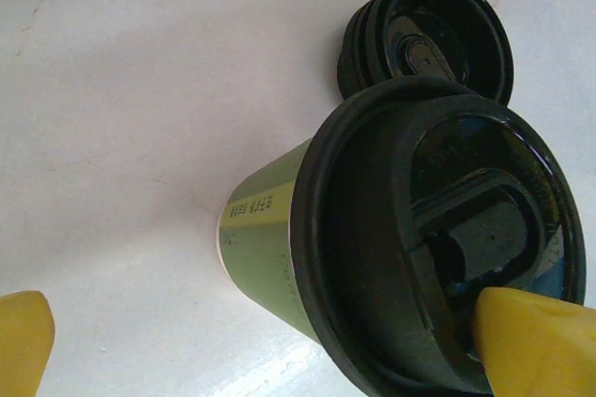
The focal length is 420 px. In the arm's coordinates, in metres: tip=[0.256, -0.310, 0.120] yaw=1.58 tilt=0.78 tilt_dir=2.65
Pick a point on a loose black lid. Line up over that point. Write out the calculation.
Loose black lid: pixel (425, 33)
Spot straight below the gripper: (161, 281)
Gap right in the image ~ 0.134 m
Gap up in the image ~ 0.130 m
Image right, in the arm's axes = (cos(yaw), sin(yaw)) = (cos(1.58), sin(1.58)) = (-0.009, 1.000)
Image up, in the arm's axes = (-sin(yaw), cos(yaw)) = (-1.000, -0.009)
Move = gap right * image right + gap up * image up = 0.134 * (-0.009, 1.000) + 0.130 * (-1.000, -0.009) = (-0.131, 0.133) m
New position = tip + move = (0.256, -0.310) + (-0.131, 0.133) = (0.125, -0.177) m
Distance to move = sqrt((-0.131)**2 + 0.133**2) = 0.187 m
Lined up to begin with (within 0.02 m)? 0.187 >= 0.02, so no
